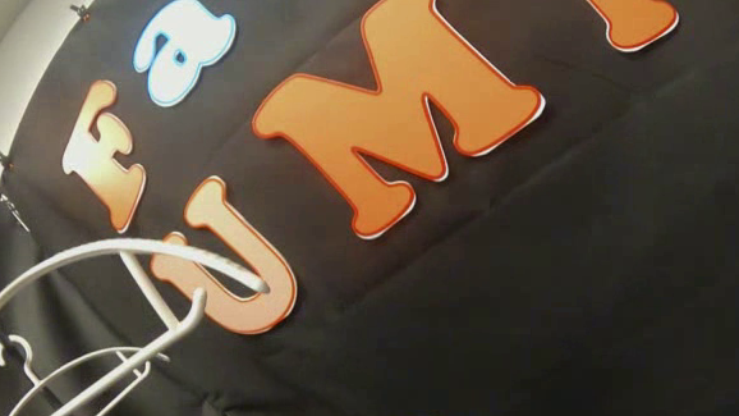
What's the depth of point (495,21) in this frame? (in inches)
21.6 in
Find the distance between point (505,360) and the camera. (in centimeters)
65.5 cm
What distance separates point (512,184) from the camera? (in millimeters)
593 mm
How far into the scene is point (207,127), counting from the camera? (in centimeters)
69.1 cm
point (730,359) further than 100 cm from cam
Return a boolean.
false
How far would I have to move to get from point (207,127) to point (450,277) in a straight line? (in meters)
0.517 m
